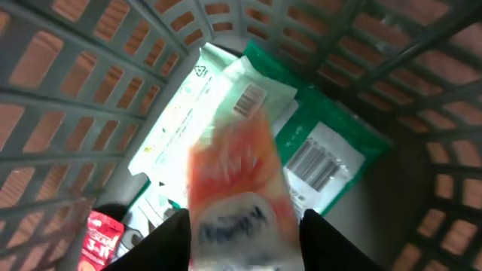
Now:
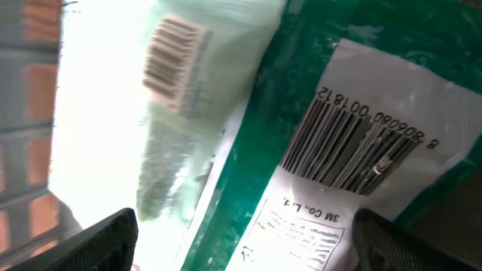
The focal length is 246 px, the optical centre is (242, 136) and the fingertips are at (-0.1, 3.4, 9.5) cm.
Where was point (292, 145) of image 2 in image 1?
[294, 157]
